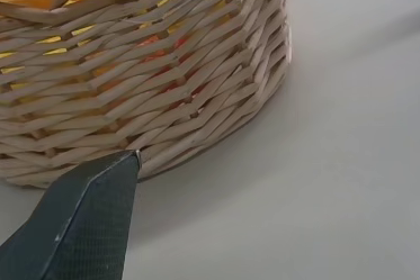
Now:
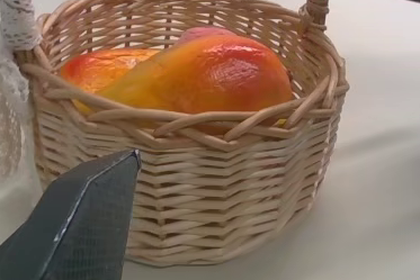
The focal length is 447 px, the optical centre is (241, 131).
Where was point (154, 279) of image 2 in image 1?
hidden
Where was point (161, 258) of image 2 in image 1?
hidden
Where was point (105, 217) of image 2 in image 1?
on the gripper
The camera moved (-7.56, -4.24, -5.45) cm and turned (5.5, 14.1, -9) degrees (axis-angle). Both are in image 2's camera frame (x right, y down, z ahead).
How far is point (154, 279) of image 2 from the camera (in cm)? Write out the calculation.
Same point in image 1: hidden, so can't triangulate
Estimated depth: about 23.6 cm
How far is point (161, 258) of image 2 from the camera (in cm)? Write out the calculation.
Same point in image 1: hidden, so can't triangulate
Estimated depth: about 24.3 cm
